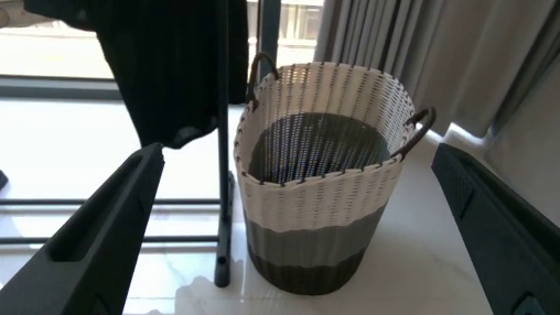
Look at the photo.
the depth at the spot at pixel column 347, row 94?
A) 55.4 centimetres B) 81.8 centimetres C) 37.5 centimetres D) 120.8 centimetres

D

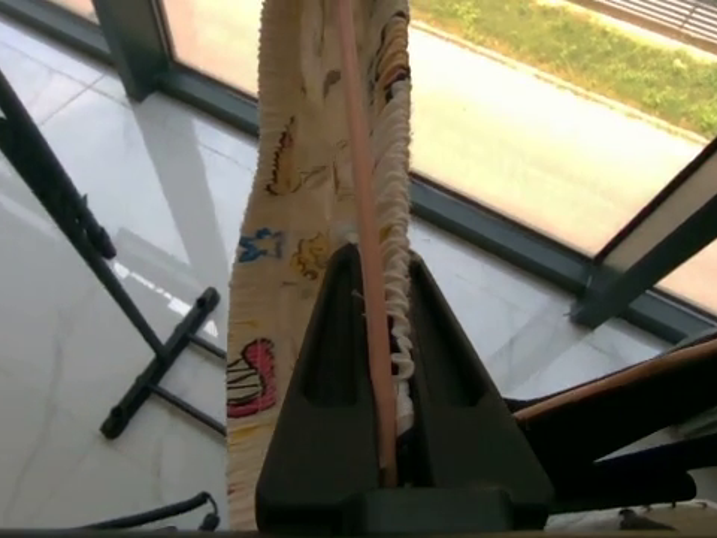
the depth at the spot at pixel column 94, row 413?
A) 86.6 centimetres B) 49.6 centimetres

A

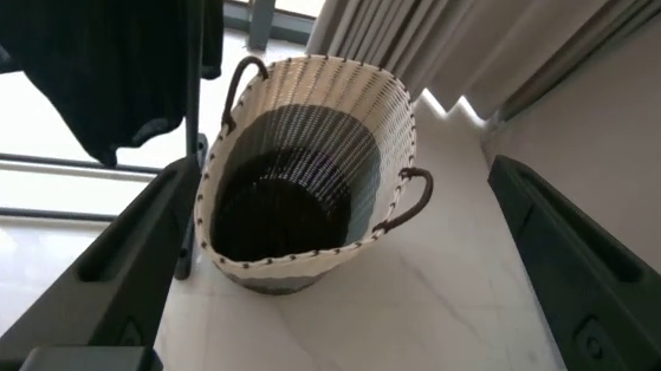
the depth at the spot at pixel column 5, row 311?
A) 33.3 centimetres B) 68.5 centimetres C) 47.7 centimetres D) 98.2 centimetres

D

